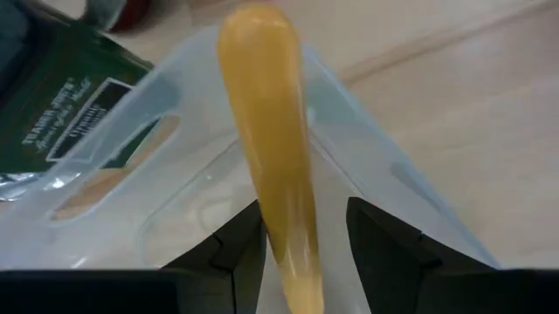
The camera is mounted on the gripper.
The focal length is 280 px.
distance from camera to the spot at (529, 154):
14cm.
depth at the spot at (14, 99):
9cm.
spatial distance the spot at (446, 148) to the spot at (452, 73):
4cm.
